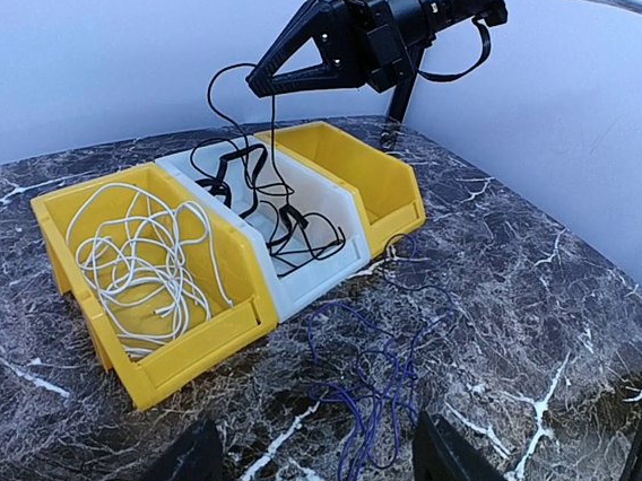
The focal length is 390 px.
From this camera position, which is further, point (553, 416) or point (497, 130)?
point (497, 130)

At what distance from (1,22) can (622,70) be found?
37.73 inches

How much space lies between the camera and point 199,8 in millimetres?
492

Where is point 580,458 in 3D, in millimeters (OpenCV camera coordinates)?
(225, 189, 246)

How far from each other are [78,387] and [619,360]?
54.2cm

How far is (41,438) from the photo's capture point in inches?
7.15

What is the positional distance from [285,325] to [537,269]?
1.177ft

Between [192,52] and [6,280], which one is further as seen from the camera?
[192,52]

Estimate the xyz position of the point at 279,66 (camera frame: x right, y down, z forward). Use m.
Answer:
(-0.028, -0.121, 0.250)

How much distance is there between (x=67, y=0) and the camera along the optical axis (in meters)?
0.362

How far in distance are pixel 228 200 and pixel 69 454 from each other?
257 mm

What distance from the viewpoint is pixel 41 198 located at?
247 mm

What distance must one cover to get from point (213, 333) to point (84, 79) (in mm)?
440

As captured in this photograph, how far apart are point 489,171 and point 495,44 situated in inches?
10.72

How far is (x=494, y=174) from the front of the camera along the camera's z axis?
2.517ft

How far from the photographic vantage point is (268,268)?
0.905 feet

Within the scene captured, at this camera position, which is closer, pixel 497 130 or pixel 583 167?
pixel 583 167

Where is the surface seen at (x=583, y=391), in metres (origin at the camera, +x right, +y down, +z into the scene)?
(0.265, 0.152, 0.308)

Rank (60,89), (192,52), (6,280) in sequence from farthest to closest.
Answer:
1. (192,52)
2. (60,89)
3. (6,280)

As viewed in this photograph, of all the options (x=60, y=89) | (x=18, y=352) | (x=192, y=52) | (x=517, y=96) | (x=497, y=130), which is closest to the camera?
(x=18, y=352)

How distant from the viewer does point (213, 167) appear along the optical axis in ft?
1.214

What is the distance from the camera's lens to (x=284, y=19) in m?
0.593

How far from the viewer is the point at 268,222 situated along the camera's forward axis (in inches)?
16.30
